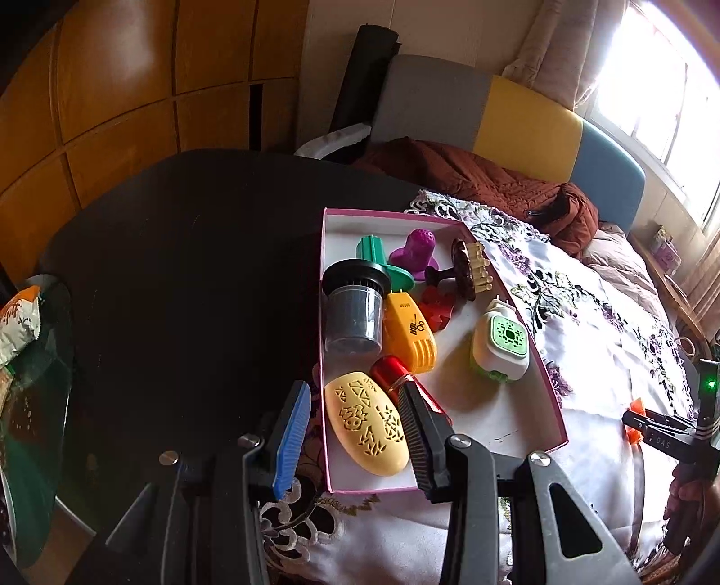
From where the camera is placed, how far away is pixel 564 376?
0.231 metres

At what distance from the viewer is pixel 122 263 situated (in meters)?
0.266

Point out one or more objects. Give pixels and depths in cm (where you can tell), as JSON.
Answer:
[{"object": "red cylinder", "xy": [392, 371], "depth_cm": 18.9}, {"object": "brown jacket", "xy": [473, 180], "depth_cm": 61.9}, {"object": "white-and-green plug", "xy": [502, 342], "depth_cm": 19.3}, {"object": "black cup", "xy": [353, 306], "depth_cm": 19.9}, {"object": "pink box", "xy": [547, 374]}, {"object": "orange-yellow gadget", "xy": [410, 335], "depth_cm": 20.1}]

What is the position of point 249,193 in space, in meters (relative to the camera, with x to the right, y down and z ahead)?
(-0.167, -0.194, 0.392)

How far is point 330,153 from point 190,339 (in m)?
0.655

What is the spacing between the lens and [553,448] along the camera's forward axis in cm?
15.2

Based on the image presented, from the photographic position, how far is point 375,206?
0.398 meters

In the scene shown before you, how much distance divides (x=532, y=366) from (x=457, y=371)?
74 millimetres

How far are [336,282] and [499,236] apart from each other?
12.53 inches

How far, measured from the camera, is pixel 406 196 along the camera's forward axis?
1.437 feet

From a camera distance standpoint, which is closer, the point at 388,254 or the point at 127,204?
the point at 388,254

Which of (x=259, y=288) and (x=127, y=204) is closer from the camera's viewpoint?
(x=259, y=288)

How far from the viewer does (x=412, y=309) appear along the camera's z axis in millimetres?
220

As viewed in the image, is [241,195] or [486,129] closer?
[241,195]

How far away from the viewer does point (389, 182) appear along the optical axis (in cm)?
47.2

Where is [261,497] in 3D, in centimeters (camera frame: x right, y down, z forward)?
(-2.6, 5.1, 6.3)

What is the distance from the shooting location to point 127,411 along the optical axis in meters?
0.163

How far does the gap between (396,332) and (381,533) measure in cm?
14.6
